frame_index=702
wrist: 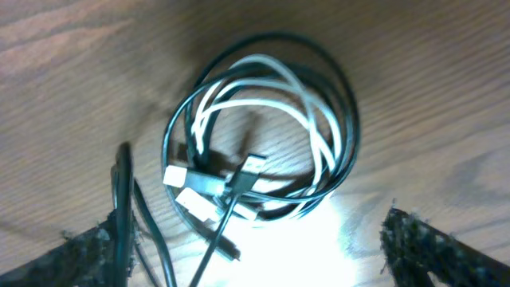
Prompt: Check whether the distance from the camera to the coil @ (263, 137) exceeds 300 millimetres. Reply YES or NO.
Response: NO

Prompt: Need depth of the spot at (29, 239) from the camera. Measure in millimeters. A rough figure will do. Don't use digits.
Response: Two hundred two millimetres

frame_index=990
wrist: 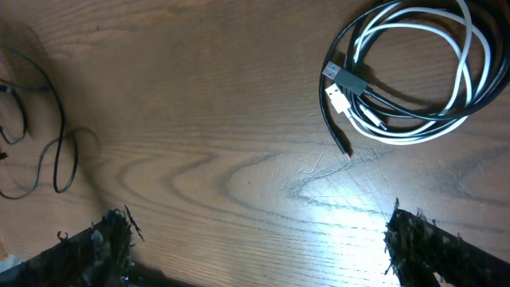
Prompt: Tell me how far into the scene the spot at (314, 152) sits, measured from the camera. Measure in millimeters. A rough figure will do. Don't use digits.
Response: Two hundred sixty-seven millimetres

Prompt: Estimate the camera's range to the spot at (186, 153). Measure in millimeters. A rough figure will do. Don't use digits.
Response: Three hundred forty-eight millimetres

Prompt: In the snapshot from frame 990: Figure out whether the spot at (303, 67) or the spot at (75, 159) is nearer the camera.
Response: The spot at (303, 67)

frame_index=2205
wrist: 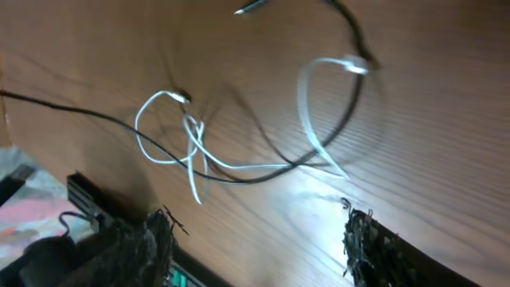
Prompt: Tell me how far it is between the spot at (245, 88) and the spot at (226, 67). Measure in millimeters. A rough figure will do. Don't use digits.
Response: Thirty-four millimetres

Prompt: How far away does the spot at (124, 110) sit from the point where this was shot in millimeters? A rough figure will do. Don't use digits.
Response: Four hundred seven millimetres

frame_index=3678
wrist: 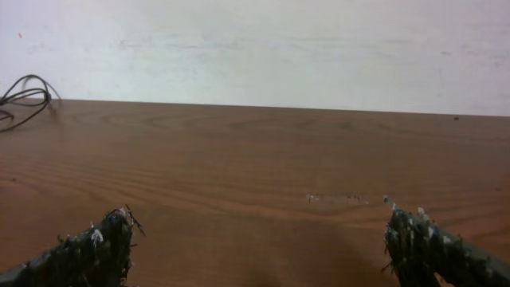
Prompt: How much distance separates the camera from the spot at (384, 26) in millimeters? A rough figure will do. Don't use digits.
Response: Four hundred ninety-nine millimetres

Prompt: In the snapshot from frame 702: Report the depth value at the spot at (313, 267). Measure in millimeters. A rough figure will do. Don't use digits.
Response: Two hundred two millimetres

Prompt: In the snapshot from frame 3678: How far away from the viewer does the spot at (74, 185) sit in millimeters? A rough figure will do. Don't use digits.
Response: Three hundred eighty-five millimetres

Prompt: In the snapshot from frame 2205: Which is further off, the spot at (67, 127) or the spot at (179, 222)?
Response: The spot at (67, 127)

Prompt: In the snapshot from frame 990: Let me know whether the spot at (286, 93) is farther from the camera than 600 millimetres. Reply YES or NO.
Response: NO

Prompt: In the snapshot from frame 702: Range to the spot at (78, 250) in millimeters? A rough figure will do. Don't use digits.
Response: Seventy-one millimetres

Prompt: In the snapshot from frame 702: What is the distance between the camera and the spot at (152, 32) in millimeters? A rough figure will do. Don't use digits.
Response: One hundred seventy millimetres

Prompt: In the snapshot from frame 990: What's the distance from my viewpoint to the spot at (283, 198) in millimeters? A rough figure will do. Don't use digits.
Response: Two hundred ninety-three millimetres

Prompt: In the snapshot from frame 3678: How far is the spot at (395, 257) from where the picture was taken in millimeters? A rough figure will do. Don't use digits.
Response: Eighty-seven millimetres

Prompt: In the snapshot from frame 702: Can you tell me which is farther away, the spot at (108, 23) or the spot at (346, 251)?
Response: The spot at (346, 251)

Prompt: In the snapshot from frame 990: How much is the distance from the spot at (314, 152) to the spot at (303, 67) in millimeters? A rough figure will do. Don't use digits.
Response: Eighty-five millimetres

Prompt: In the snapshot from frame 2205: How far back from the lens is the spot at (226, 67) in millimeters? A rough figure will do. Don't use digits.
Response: Two hundred ninety-one millimetres

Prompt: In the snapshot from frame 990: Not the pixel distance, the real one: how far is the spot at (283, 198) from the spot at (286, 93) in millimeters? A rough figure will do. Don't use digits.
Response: One hundred seventeen millimetres

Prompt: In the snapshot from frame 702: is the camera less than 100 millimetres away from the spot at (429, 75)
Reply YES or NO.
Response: NO

